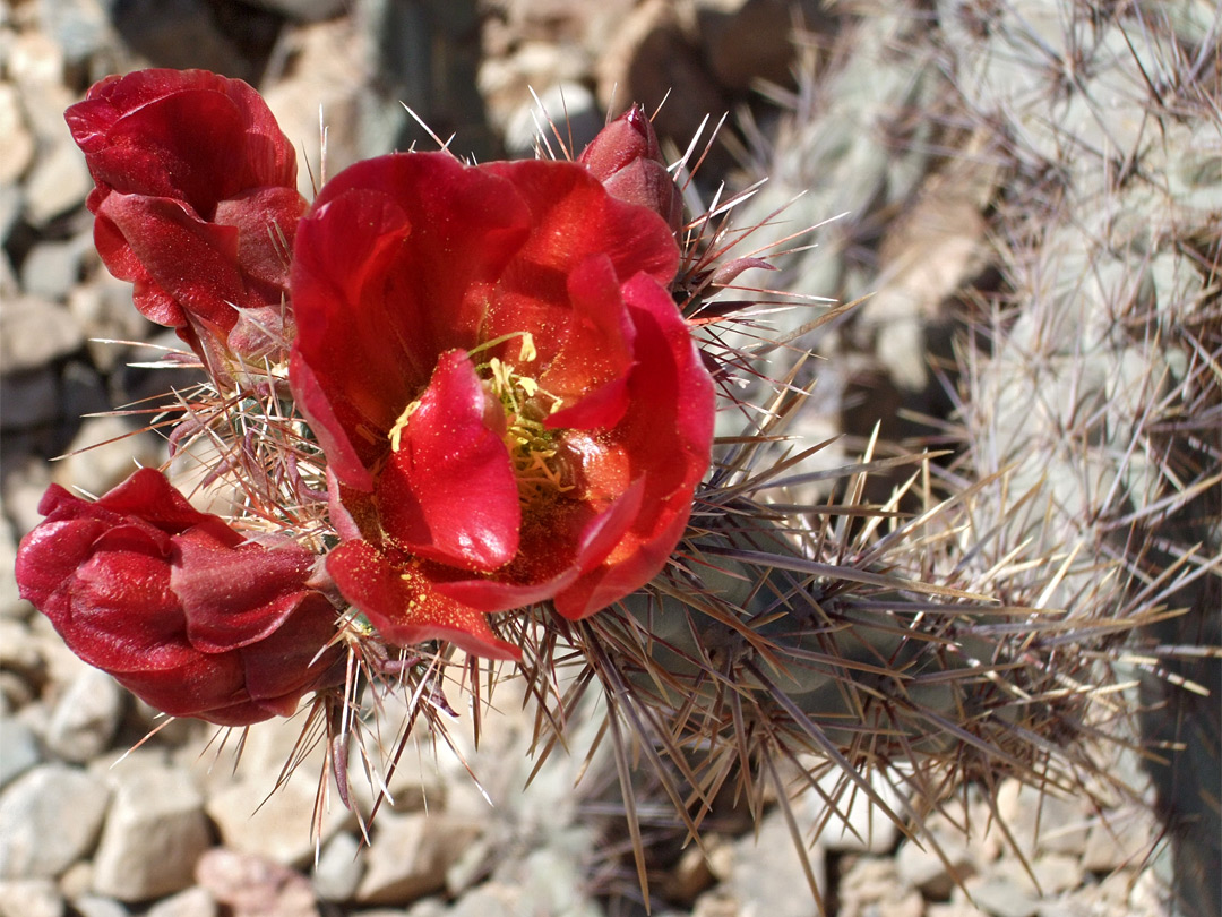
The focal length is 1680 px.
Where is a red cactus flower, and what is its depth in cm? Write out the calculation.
Location: (495, 392)
Edges: (447, 156), (517, 652)
Size in pixels = √((517 - 447)² + (652 - 156)²) = 501 px
Actual size ≈ 5.3 cm
Distance from the camera = focal length × actual size / size in pixels = 1680 × 5.3 / 501 = 17.8 cm
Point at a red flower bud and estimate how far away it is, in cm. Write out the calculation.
Location: (179, 602)
Edges: (34, 530), (335, 682)
Size in pixels = √((335 - 34)² + (682 - 530)²) = 337 px
Actual size ≈ 3.6 cm
Distance from the camera = focal length × actual size / size in pixels = 1680 × 3.6 / 337 = 17.9 cm
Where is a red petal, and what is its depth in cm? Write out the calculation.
Location: (653, 448)
Edges: (624, 596), (665, 292)
Size in pixels = √((665 - 624)² + (596 - 292)²) = 307 px
Actual size ≈ 3.1 cm
Distance from the camera = focal length × actual size / size in pixels = 1680 × 3.1 / 307 = 17.0 cm
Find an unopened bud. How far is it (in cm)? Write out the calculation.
Location: (635, 165)
Edges: (607, 126), (678, 228)
Size in pixels = √((678 - 607)² + (228 - 126)²) = 124 px
Actual size ≈ 1.4 cm
Distance from the camera = focal length × actual size / size in pixels = 1680 × 1.4 / 124 = 19.0 cm
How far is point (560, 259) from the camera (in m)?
0.183
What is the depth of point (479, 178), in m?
0.175
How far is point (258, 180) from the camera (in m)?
0.196
